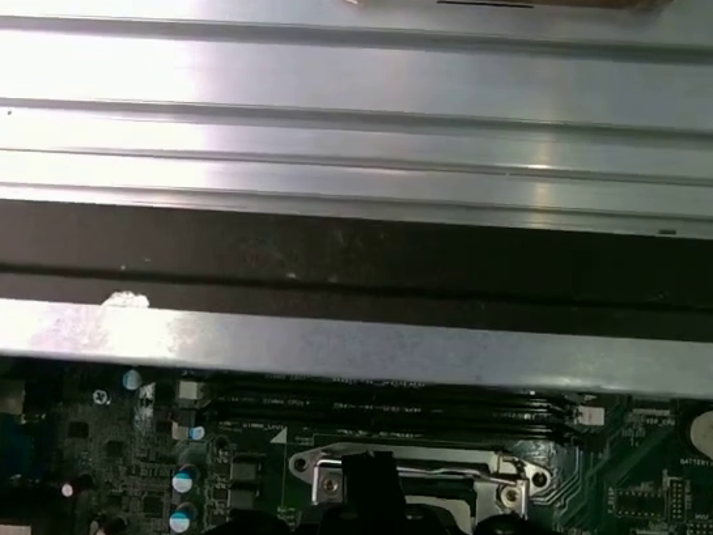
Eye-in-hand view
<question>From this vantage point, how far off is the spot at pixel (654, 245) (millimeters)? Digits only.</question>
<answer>60</answer>
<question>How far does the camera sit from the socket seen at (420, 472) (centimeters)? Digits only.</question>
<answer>20.0</answer>
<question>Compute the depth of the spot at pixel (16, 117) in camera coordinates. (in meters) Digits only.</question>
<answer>0.238</answer>
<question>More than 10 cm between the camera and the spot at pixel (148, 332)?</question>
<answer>no</answer>
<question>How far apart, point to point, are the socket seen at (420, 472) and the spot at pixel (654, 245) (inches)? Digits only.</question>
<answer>6.4</answer>
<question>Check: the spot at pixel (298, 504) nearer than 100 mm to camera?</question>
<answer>no</answer>
